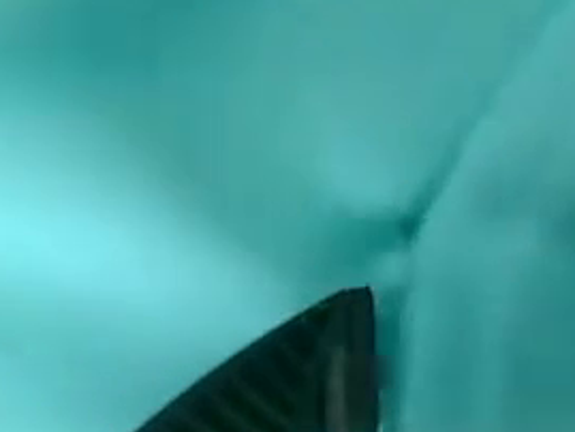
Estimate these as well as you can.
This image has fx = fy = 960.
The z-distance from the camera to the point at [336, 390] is 12 centimetres.
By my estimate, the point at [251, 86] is 12 centimetres from the camera.
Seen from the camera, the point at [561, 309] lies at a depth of 14 centimetres.
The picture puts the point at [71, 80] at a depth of 13 centimetres.
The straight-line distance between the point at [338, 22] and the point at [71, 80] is 3 centimetres.
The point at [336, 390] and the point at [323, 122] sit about 3 centimetres from each other.
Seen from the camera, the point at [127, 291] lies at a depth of 14 centimetres.
